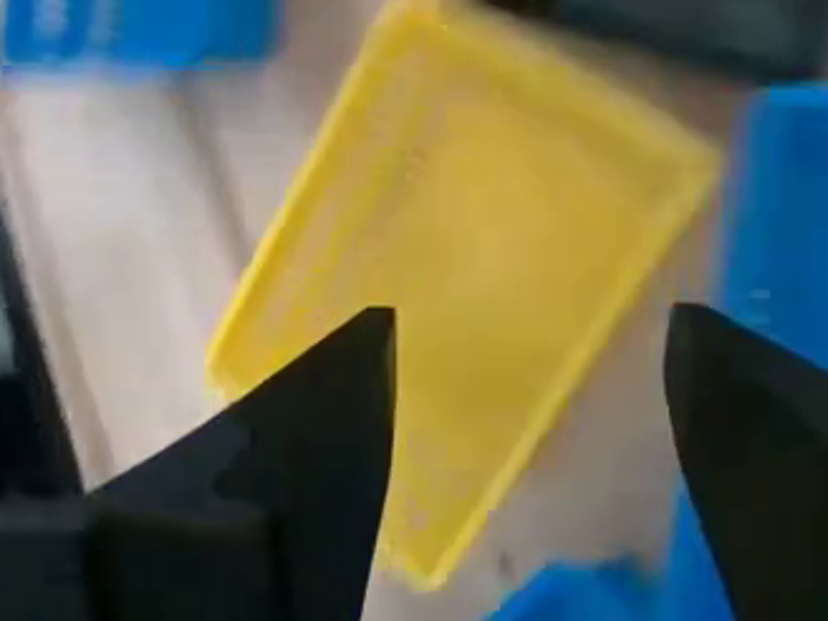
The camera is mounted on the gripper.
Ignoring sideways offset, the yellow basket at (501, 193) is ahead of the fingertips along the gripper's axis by 18 centimeters.
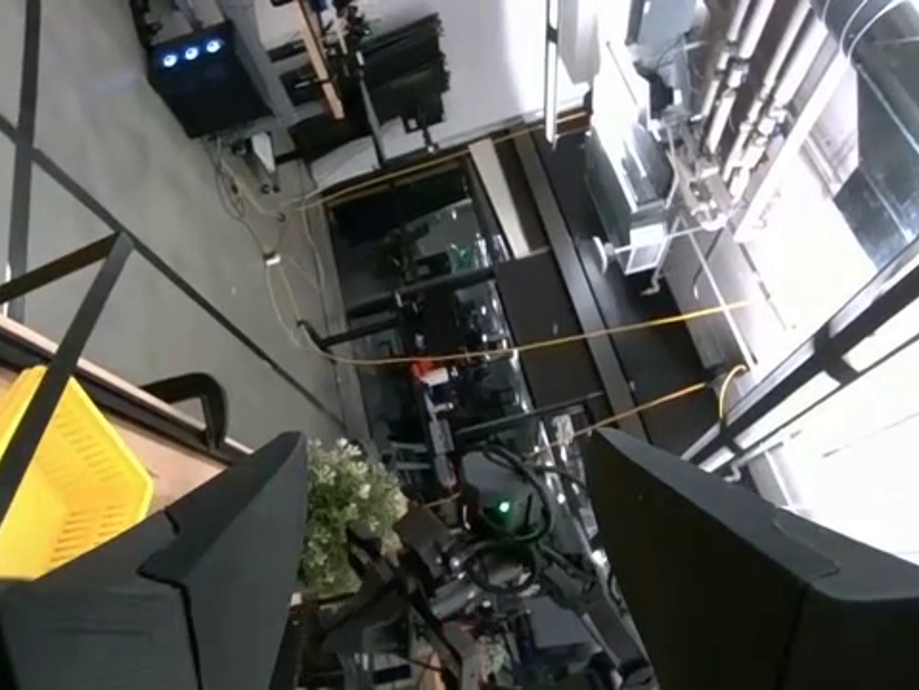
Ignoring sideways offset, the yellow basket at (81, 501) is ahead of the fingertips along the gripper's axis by 24 centimeters.
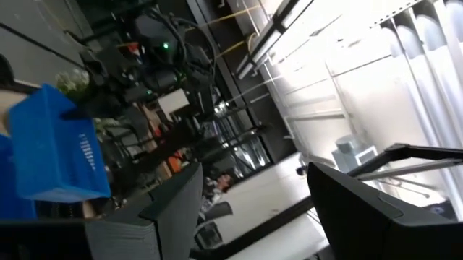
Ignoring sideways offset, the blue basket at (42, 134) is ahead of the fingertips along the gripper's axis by 21 centimeters.
